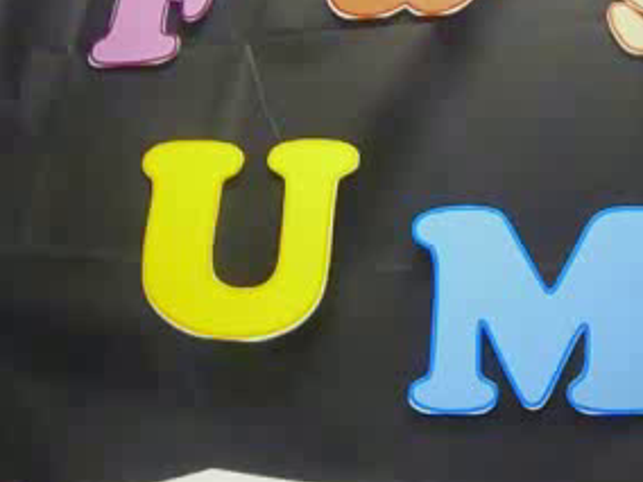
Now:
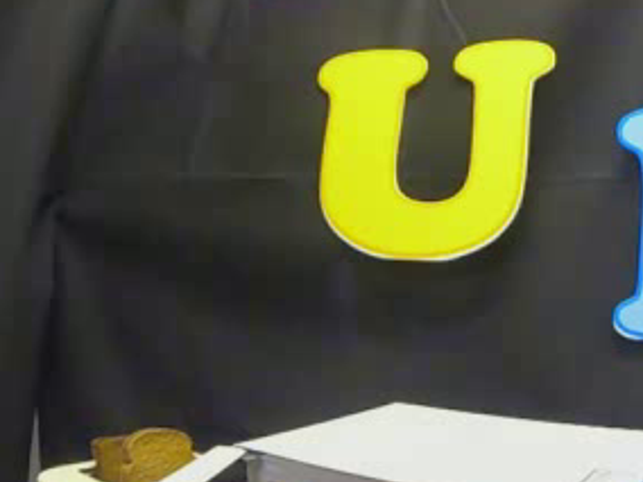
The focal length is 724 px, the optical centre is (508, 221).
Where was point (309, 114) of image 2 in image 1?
[133, 197]
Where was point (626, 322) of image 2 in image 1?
[419, 398]
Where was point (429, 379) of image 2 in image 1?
[241, 447]
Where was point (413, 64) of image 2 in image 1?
[230, 157]
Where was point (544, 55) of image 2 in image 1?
[349, 156]
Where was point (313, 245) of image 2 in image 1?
[136, 320]
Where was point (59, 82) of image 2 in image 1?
out of view
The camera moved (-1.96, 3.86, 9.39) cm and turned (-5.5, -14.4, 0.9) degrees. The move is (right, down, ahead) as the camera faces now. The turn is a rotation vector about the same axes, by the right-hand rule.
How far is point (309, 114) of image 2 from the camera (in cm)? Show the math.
In image 1: (133, 197)
Lens distortion: too large to triangulate
Depth by eye ≈ 99.5 cm
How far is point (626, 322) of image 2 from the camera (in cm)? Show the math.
In image 1: (419, 398)
Lens distortion: too large to triangulate
Depth by eye ≈ 81.2 cm
